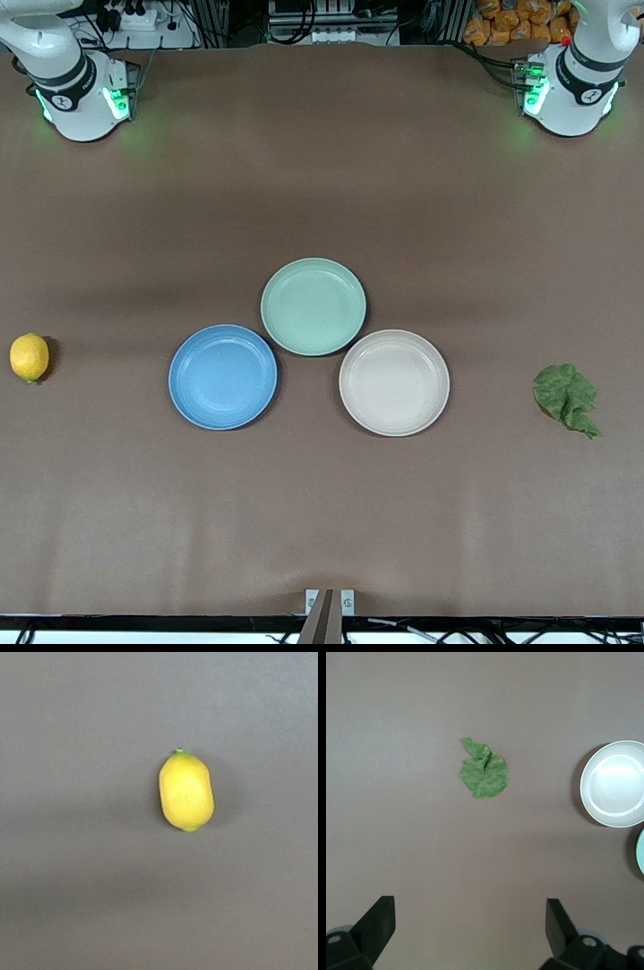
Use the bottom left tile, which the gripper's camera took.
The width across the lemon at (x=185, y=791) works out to 5.8 centimetres.
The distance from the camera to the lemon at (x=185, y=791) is 54.8 centimetres.
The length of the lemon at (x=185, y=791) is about 9.3 centimetres.
